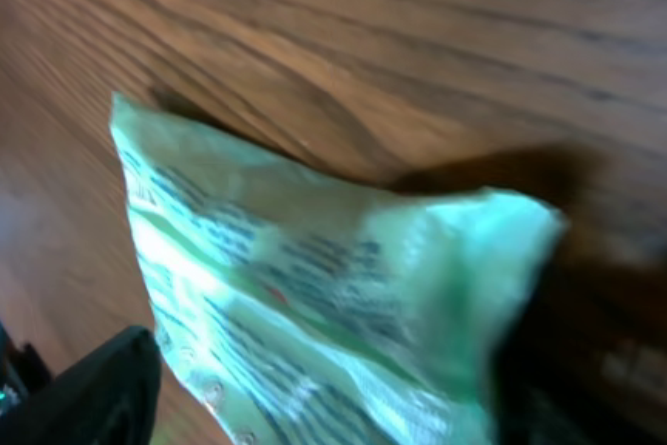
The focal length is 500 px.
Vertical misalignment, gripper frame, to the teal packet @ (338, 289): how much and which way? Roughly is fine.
up: 1 centimetre
